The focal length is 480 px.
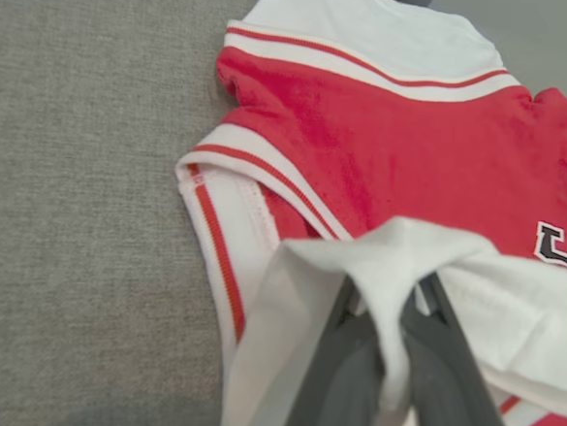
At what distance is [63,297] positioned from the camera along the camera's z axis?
6.13 inches

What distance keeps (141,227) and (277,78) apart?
81mm

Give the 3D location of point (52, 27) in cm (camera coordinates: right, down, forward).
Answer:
(-8.5, -7.0, 20.0)

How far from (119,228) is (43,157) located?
3.4 cm

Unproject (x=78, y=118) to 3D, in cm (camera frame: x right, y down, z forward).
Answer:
(-6.9, -3.3, 18.4)

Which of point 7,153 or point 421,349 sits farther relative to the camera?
point 7,153

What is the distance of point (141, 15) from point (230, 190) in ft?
0.314

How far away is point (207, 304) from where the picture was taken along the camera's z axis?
164mm

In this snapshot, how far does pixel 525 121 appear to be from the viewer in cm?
23.7

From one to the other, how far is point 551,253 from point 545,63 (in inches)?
6.52

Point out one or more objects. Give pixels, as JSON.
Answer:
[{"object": "white sleeve", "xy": [556, 322]}]

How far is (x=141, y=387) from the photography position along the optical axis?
0.490 ft

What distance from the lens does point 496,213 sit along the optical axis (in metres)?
0.210

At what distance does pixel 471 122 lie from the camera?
23.1cm

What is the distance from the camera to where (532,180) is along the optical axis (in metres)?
0.227

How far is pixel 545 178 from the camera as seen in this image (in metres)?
0.231

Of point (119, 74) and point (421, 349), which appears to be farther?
point (119, 74)
